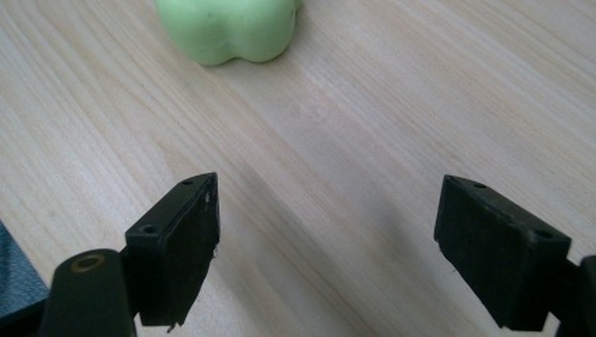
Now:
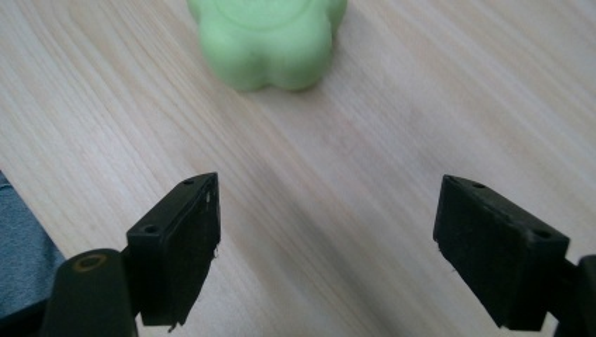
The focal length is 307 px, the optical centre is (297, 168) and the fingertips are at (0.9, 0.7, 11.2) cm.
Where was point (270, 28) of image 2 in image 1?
out of view
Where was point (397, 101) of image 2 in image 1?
[369, 68]
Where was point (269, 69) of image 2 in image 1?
[229, 34]
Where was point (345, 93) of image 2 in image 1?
[315, 63]
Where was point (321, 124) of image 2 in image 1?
[291, 94]
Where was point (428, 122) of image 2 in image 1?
[404, 87]
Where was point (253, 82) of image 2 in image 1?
[216, 51]
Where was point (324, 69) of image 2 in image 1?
[289, 36]
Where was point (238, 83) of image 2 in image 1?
[202, 55]
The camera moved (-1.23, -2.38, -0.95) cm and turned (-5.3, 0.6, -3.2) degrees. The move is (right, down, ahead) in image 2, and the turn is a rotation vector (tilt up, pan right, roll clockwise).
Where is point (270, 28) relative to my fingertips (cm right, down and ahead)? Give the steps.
Match in image 1: out of view, so can't triangulate
Depth ≈ 10.9 cm
Right of the camera = (x - centre x) · depth / focal length = (270 - 297) · 10.9 / 307 = -1.0 cm
Down from the camera = (y - centre y) · depth / focal length = (28 - 168) · 10.9 / 307 = -5.0 cm
Offset = (right, down, depth) - fingertips = (-1.0, -5.0, 10.9) - (0.9, 0.7, 11.2) = (-1.9, -5.7, -0.3) cm
Between the fingers? no
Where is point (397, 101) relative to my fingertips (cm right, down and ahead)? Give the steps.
Match in image 1: (369, 68)
Lens distortion: small
With the camera's turn undone = (369, 68) rotated by (5.3, -0.6, 3.2) degrees = (375, 40)
Parallax in y = 40 - 101 = -61 px
Pixels from centre = 40 - 168 = -128 px
Depth = (focal length · move down - pixels from centre · move ahead) / parallax = (307 · (-2.38) - (-128) · (-0.95)) / (-61) = (-730.66 - 121.6) / (-61) = -852.26 / (-61) = 14.0 cm
Right of the camera = (x - centre x) · depth / focal length = (397 - 297) · 14.0 / 307 = 4.6 cm
Down from the camera = (y - centre y) · depth / focal length = (101 - 168) · 14.0 / 307 = -3.1 cm
Offset = (right, down, depth) - fingertips = (4.6, -3.1, 14.0) - (0.9, 0.7, 11.2) = (3.7, -3.8, 2.8) cm
Between the fingers? no
